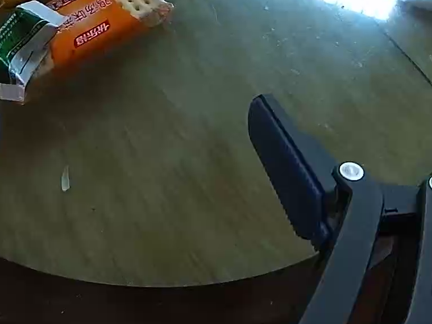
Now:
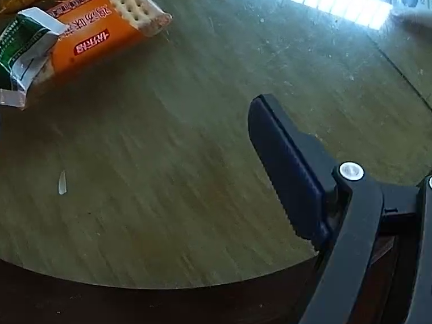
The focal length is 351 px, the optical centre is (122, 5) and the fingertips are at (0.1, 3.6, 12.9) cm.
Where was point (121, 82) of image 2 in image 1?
[122, 74]
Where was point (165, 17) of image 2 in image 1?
[166, 6]
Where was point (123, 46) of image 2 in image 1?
[124, 37]
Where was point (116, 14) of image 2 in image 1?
[117, 5]
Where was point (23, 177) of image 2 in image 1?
[27, 174]
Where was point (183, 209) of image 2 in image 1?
[190, 204]
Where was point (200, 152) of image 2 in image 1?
[206, 145]
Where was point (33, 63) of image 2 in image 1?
[32, 56]
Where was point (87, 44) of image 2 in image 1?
[87, 36]
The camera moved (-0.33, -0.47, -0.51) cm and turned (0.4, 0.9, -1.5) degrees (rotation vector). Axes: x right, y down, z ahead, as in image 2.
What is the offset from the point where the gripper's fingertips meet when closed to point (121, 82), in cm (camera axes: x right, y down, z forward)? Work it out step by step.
Same point in image 1: (122, 74)
Lens distortion: small
Without the rotation = (122, 74) rotated by (-0.4, -0.9, 1.5) degrees = (115, 76)
Parallax in x = 115 - 121 = -6 px, too small to triangulate
Depth by eye ≈ 25.8 cm
Right of the camera = (x - centre x) * depth / focal length = (121 - 122) * 25.8 / 351 = -0.1 cm
Down from the camera = (y - centre y) * depth / focal length = (82 - 5) * 25.8 / 351 = 5.7 cm
From the fingertips = (right, down, depth) - fingertips = (-0.1, 5.7, 25.8) - (0.1, 3.6, 12.9) = (-0.2, 2.1, 12.9) cm
Would closing now pinch that exact spot? no
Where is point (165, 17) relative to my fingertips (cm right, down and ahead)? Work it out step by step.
Same point in image 1: (166, 6)
Lens distortion: small
Without the rotation = (166, 6) rotated by (-0.4, -0.9, 1.5) degrees = (160, 10)
Parallax in y = 10 - 17 = -7 px, too small to triangulate
Depth by eye ≈ 23.4 cm
Right of the camera = (x - centre x) * depth / focal length = (165 - 122) * 23.4 / 351 = 2.9 cm
Down from the camera = (y - centre y) * depth / focal length = (17 - 5) * 23.4 / 351 = 0.8 cm
From the fingertips = (right, down, depth) - fingertips = (2.9, 0.8, 23.4) - (0.1, 3.6, 12.9) = (2.8, -2.8, 10.5) cm
Would closing now pinch that exact spot? no
